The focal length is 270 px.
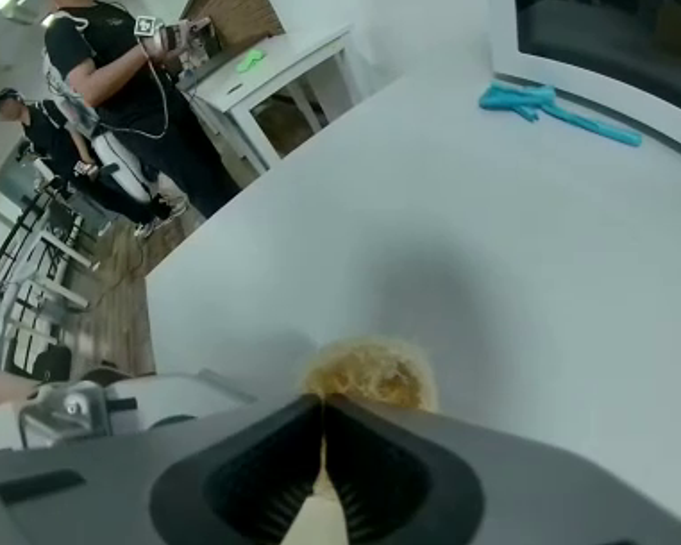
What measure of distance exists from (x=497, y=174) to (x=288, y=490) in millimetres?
314

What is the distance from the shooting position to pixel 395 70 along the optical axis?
1.039 metres

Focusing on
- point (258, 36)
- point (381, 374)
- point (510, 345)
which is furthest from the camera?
point (258, 36)

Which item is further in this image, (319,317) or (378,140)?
(378,140)

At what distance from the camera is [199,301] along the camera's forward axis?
32.2 cm

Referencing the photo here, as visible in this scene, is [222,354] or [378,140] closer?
[222,354]

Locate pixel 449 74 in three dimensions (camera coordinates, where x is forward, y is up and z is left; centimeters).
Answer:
(38.7, 34.1, -19.5)

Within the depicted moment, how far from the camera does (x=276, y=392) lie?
0.737 feet

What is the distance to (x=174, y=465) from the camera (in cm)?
4.6

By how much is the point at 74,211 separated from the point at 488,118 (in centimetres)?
427.6

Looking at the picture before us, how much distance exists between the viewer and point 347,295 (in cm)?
25.1

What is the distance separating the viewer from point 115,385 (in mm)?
105

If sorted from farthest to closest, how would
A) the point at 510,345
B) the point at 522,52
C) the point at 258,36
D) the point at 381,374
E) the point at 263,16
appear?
the point at 258,36, the point at 263,16, the point at 522,52, the point at 510,345, the point at 381,374

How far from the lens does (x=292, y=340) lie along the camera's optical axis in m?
0.247

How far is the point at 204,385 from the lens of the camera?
12.2 cm

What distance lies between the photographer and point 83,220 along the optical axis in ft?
8.803

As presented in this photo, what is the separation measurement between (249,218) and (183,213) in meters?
2.033

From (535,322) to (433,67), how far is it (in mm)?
482

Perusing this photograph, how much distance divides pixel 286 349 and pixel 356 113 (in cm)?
38.8

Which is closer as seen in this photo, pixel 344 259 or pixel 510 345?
pixel 510 345

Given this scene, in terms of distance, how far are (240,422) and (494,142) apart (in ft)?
1.179

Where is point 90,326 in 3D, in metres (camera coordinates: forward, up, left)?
(1.776, -0.492, 2.154)

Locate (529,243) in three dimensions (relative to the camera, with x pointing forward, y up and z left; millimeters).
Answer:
(211, 24, -167)
